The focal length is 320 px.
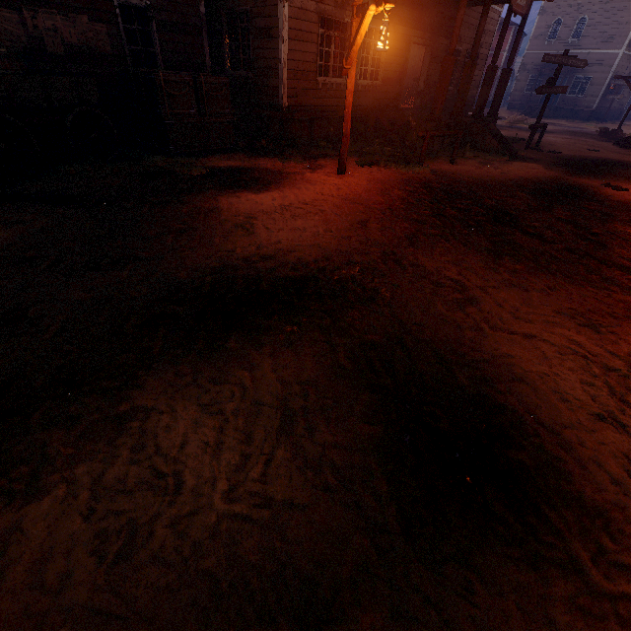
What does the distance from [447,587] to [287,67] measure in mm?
11033

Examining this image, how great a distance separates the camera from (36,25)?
7117mm

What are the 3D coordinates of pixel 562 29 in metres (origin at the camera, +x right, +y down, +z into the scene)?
(22.21, -25.76, 28.38)

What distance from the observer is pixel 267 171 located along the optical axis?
25.8 feet

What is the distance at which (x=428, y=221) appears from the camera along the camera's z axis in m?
5.65

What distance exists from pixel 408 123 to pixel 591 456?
469 inches

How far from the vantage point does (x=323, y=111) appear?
10352 millimetres

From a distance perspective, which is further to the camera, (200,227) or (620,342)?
(200,227)

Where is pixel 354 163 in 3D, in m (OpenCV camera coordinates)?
(1.13, -4.42, 9.16)

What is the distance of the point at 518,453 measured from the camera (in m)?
2.10

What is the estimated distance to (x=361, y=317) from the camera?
324 cm

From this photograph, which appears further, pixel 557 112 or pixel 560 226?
pixel 557 112

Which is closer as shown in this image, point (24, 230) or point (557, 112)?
point (24, 230)

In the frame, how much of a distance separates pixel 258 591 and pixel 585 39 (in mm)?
43341

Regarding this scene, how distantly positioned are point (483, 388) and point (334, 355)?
1.24m

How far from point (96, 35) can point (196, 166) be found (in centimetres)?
412

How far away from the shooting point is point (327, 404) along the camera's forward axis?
7.68ft

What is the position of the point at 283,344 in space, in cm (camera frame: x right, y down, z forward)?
(-29, 26, 285)

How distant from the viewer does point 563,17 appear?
28.1 m

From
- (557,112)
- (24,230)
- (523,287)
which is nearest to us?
(523,287)

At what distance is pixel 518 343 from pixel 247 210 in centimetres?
456

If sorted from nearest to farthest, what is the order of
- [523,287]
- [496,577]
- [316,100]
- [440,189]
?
[496,577] < [523,287] < [440,189] < [316,100]

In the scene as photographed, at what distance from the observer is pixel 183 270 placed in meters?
3.78
